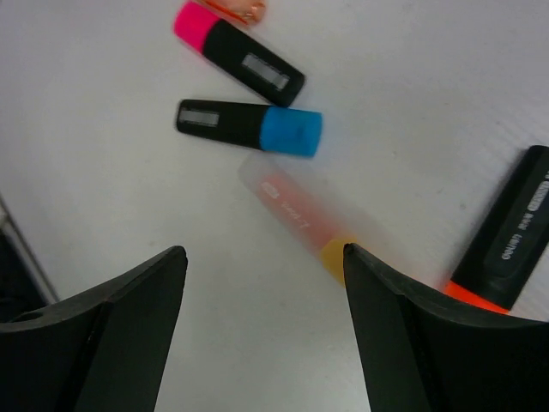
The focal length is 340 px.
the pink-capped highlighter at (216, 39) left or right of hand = Left.
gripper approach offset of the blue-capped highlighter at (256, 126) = 9 centimeters.
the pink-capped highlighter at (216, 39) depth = 22 centimeters.
